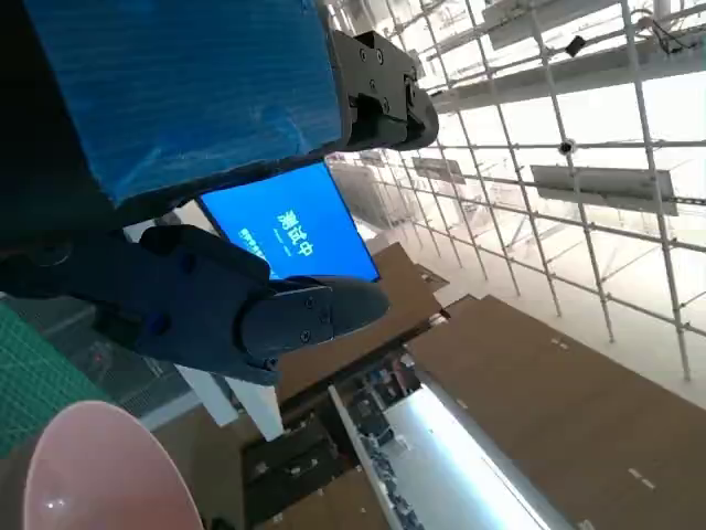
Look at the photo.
Subtracting the depth of point (275,455) from that of point (365,199) gives 2.90 m.
The Euclidean distance from point (690,186) to the blue screen at (292,226) measures 2.73 m.
The additional distance from the camera to point (591,120), beyond the blue screen at (292,226), is 1.77 m.
The camera is separated from point (628,179) by 3.05 m.
The camera is separated from point (314,363) by 3.47 m.
Taking depth into account, point (628,179) and point (365,199) are 3.33 m apart.
